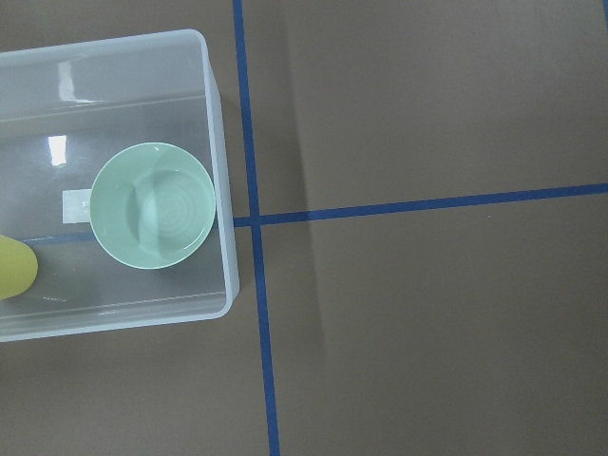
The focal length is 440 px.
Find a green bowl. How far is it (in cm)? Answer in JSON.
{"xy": [153, 195], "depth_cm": 46.4}
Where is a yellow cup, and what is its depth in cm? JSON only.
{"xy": [17, 258], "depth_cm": 41.9}
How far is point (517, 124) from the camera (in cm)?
46.5
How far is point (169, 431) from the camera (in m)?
0.441
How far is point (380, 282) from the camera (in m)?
0.452
